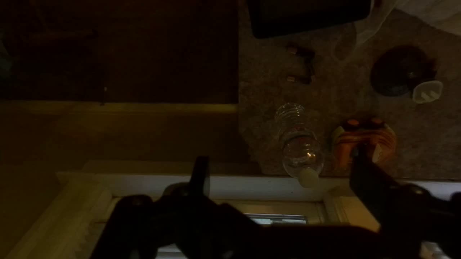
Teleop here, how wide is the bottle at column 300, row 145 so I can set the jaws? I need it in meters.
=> ~0.055 m.
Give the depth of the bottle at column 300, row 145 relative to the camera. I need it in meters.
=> ~0.403 m.
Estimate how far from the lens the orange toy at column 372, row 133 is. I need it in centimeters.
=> ~49.6 cm.
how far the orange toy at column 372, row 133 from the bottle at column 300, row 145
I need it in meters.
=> ~0.184 m.
